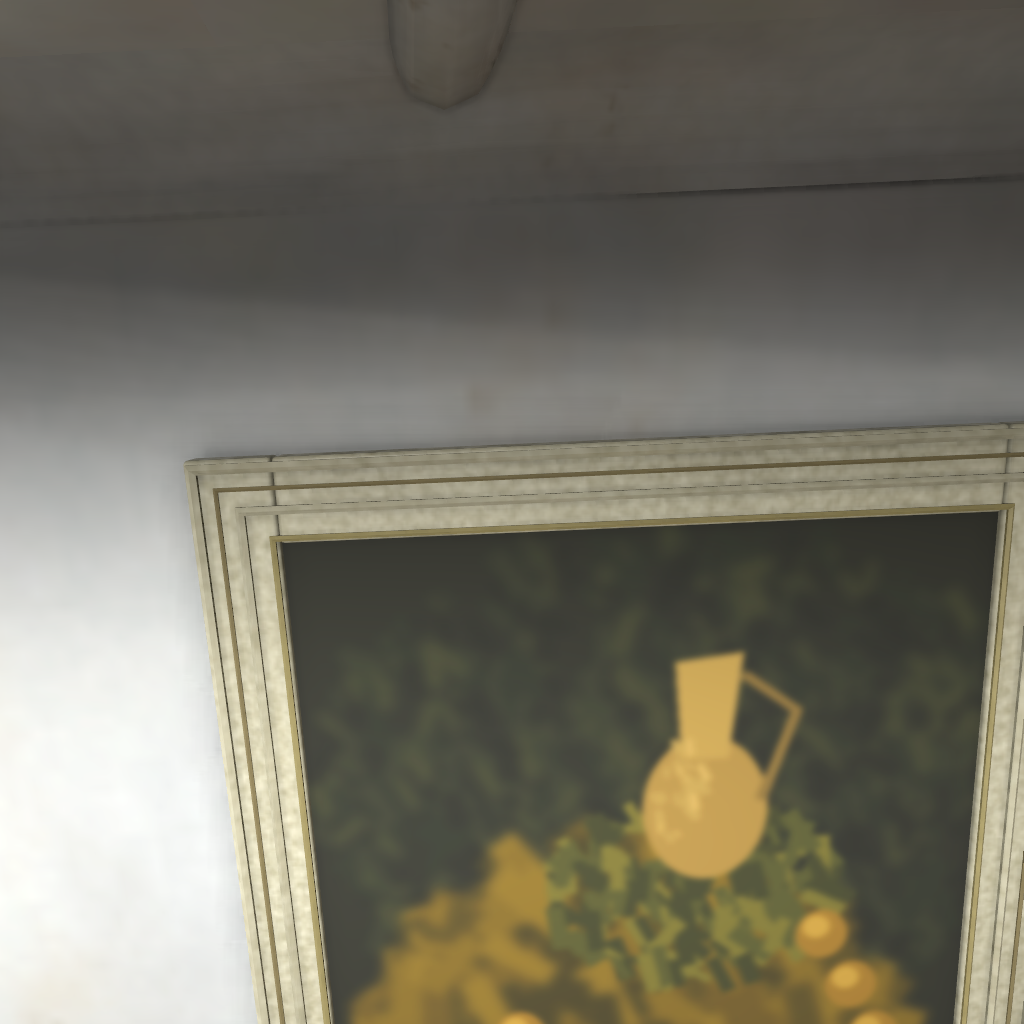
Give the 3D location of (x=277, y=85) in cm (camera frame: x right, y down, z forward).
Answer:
(-17.0, -31.0, 51.0)

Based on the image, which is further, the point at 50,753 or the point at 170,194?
the point at 50,753

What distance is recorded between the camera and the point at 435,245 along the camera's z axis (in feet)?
1.92

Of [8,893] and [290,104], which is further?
[8,893]

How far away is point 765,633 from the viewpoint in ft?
2.06

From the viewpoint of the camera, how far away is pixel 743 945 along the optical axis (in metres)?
0.69

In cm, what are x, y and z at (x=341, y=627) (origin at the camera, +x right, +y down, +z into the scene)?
(-15.2, 10.3, 62.5)

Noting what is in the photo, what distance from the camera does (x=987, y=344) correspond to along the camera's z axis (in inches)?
23.63

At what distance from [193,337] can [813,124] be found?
53.5cm

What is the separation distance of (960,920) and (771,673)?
1.070ft

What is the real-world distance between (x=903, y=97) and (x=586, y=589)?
18.10 inches

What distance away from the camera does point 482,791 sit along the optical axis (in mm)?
655

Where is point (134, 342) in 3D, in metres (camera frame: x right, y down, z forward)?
(-0.322, -0.145, 0.599)

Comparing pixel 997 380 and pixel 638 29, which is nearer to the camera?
pixel 638 29

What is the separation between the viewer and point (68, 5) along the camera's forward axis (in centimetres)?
40.8

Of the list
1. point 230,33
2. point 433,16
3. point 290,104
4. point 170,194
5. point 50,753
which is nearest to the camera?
point 433,16

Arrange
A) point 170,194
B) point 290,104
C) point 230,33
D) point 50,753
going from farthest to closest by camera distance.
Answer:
point 50,753
point 170,194
point 290,104
point 230,33

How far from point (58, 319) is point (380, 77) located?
338 millimetres

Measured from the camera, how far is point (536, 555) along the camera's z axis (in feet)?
2.01

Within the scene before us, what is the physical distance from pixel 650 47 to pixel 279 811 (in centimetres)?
69.4

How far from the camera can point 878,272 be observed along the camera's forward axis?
1.936 feet

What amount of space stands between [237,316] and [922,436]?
582mm

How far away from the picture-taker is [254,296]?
59.2 cm
